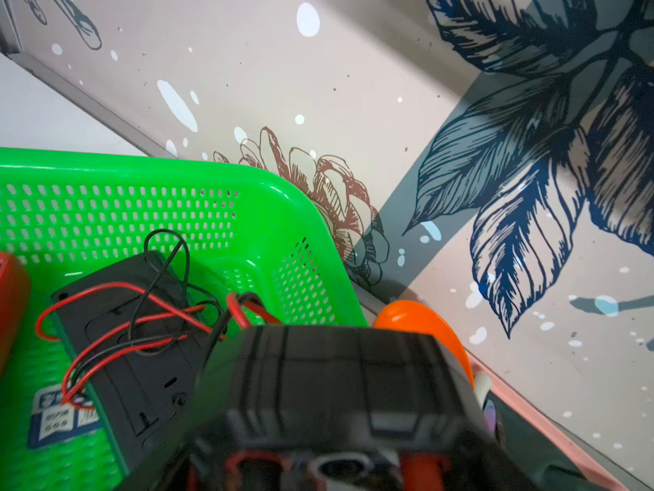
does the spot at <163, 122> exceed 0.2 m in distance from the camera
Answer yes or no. yes
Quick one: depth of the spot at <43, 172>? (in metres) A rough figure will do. Estimated at 0.18 m.
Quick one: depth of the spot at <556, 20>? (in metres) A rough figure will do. Its depth is about 0.19 m.
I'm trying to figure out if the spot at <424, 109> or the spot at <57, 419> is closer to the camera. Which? The spot at <57, 419>, I think.
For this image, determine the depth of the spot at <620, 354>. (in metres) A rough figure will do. 0.32 m, roughly.
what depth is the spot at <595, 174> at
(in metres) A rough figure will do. I'd say 0.24 m.
